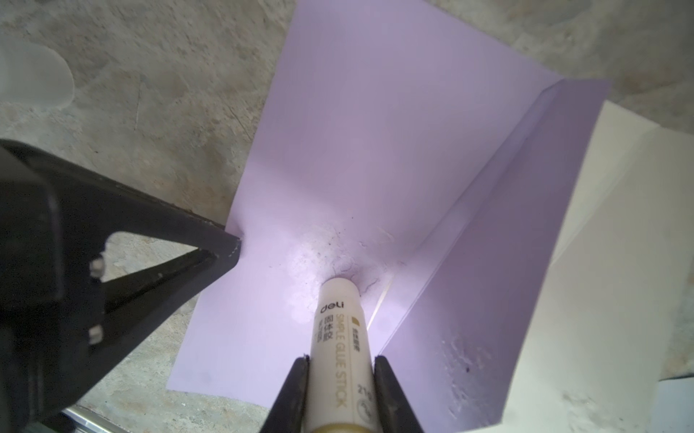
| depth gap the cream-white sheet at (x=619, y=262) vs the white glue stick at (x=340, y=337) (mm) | 25 |
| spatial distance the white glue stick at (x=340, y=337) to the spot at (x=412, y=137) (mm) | 87 |
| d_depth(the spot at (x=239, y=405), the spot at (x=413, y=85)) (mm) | 73 |
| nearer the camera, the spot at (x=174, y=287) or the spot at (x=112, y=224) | spot at (x=112, y=224) |
